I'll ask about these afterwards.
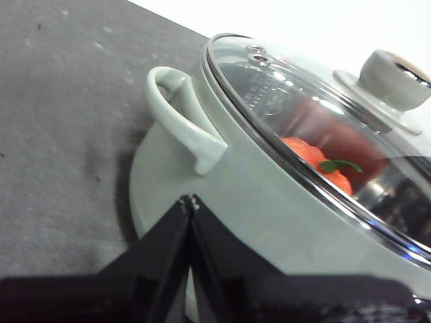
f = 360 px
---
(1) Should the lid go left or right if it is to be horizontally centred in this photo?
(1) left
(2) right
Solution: 1
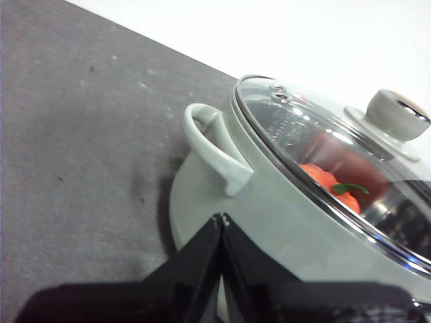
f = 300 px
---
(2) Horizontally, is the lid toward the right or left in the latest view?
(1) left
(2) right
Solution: 2
